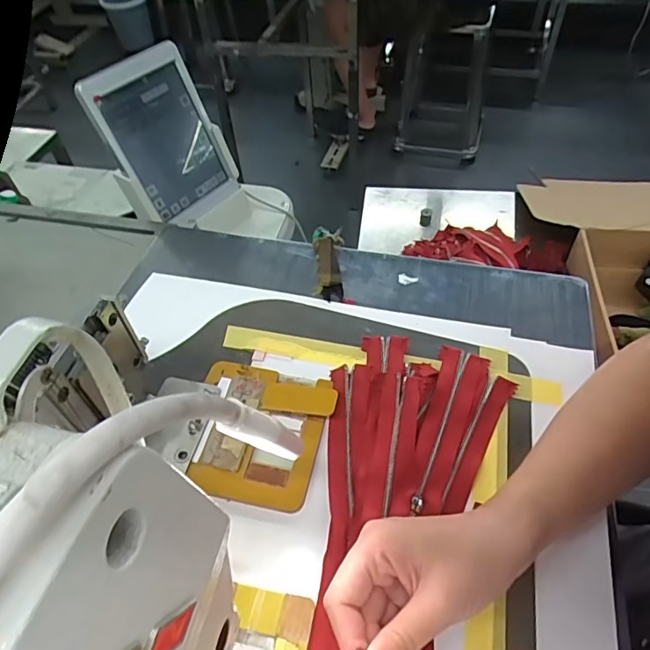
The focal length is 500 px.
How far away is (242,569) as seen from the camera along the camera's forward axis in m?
0.34

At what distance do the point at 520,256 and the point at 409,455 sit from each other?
1.997 feet

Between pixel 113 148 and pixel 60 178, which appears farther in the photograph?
pixel 60 178

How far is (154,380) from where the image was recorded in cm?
42.7

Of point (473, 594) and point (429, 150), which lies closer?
point (473, 594)

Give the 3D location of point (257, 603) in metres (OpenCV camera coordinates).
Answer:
(-0.044, 0.180, 0.325)

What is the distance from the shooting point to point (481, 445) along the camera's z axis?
390 mm

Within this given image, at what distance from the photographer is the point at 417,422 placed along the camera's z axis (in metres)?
0.40

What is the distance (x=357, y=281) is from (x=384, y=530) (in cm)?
29.2

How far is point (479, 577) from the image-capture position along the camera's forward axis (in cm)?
26.2

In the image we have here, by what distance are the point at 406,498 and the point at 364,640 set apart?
11.7 cm

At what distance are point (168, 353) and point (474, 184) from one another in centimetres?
238.9

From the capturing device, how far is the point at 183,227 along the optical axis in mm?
594

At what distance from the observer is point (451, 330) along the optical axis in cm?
46.2

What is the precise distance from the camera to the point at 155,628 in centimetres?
13.7

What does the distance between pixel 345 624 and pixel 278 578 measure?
92 millimetres

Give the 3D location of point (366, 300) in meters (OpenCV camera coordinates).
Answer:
(0.042, -0.024, 0.501)

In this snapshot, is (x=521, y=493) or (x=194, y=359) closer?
(x=521, y=493)

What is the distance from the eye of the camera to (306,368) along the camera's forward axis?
0.44 metres

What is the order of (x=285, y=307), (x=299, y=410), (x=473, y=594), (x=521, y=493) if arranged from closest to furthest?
(x=473, y=594) → (x=521, y=493) → (x=299, y=410) → (x=285, y=307)

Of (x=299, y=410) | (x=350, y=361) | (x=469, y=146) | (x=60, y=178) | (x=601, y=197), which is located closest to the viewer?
(x=299, y=410)

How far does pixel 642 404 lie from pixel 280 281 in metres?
0.33

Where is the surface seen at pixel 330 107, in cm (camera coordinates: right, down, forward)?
(3.1, -117.5, 270.9)
